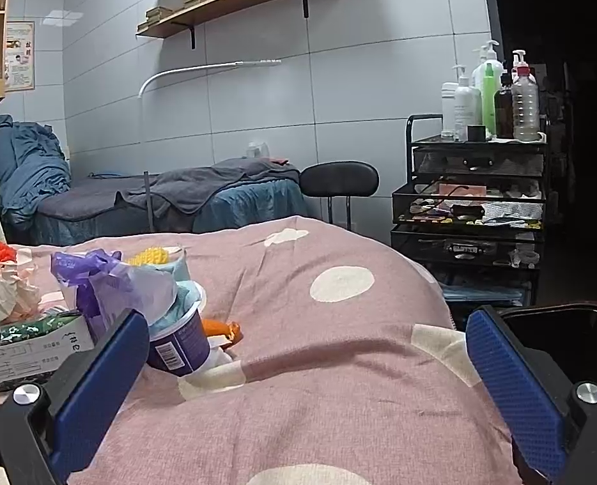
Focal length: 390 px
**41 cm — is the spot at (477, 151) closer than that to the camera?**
no

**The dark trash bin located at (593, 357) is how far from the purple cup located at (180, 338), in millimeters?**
485 mm

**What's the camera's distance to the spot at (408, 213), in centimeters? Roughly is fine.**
83 cm

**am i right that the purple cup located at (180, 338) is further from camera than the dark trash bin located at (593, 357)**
no

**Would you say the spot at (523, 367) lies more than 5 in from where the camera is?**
no

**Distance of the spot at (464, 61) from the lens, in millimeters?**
1167 mm

